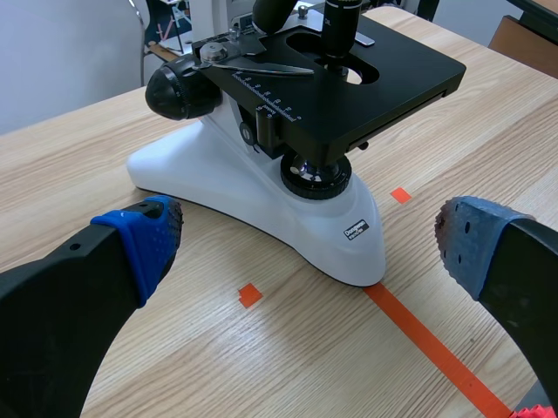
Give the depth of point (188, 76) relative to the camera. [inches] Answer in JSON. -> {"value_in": 10.9}
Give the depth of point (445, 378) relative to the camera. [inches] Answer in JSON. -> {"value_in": 11.1}
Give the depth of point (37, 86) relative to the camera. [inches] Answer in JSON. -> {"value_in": 43.5}
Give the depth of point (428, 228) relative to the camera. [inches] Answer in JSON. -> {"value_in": 14.7}
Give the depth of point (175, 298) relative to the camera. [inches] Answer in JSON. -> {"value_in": 12.5}
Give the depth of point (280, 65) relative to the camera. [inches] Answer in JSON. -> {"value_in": 9.1}
